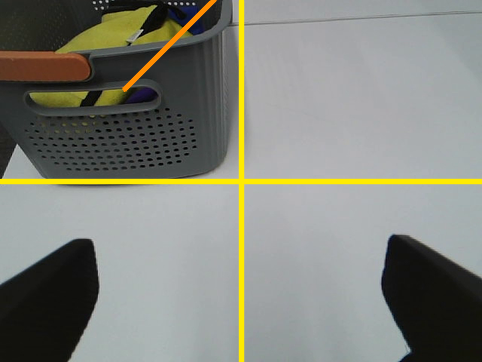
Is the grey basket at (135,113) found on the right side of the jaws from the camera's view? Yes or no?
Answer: no
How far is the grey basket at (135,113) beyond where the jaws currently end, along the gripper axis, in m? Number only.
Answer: 0.235
